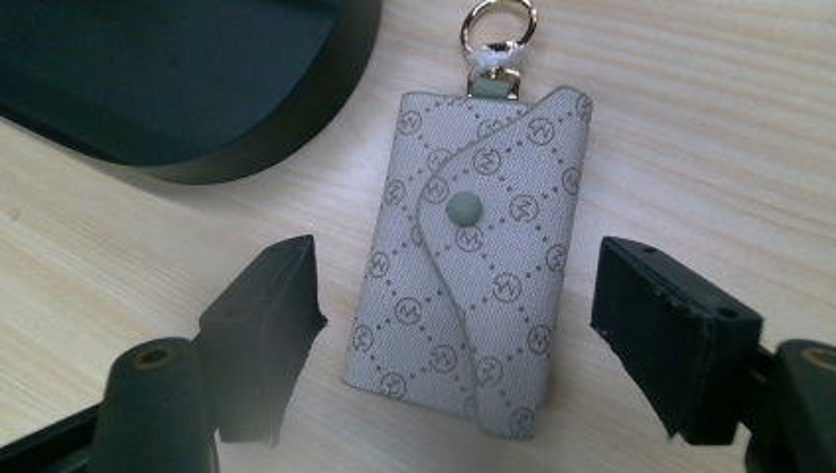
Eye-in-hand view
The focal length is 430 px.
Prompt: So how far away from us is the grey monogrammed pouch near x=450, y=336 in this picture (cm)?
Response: About 13.1 centimetres.

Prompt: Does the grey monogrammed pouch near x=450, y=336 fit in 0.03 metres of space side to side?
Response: No.

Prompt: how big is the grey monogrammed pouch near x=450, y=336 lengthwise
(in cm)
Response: About 9.9 centimetres.

